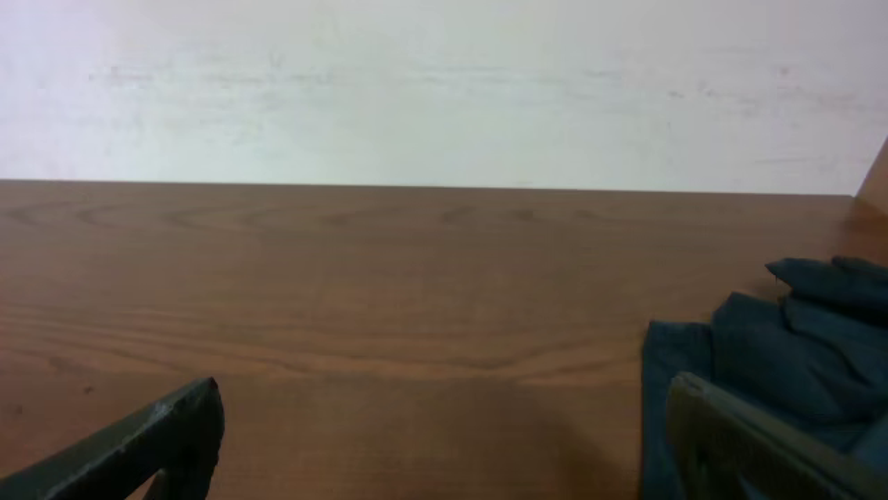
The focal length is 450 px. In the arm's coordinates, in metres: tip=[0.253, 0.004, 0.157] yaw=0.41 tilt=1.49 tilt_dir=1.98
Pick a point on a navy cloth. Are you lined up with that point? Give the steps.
Navy cloth: at (794, 353)
Going straight down, the gripper lands: below the image
Error right in the image ≈ 0.232 m
Error up in the image ≈ 0.159 m
Image right, in the arm's axes = (cos(yaw), sin(yaw)) = (cos(0.41), sin(0.41)) = (0.917, 0.399)
Image up, in the arm's axes = (-sin(yaw), cos(yaw)) = (-0.399, 0.917)
Move = error right × image right + error up × image up = 0.232 × (0.917, 0.399) + 0.159 × (-0.399, 0.917) = (0.149, 0.238) m
New position = tip + move = (0.253, 0.004) + (0.149, 0.238) = (0.402, 0.242) m
Distance to move = √(0.149² + 0.238²) = 0.281 m
Lined up (within 0.02 m)? 0.281 ≥ 0.02, so no
